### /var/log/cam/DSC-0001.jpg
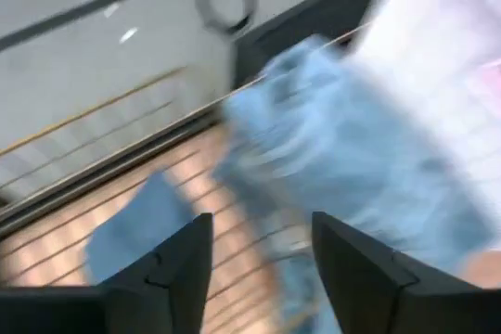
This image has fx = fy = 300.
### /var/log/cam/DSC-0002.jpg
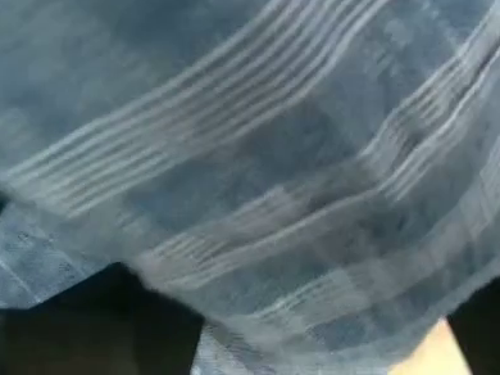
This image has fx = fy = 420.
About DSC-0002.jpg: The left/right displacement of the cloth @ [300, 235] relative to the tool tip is 0.7cm to the left.
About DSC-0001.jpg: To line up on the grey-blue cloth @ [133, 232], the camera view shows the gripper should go down.
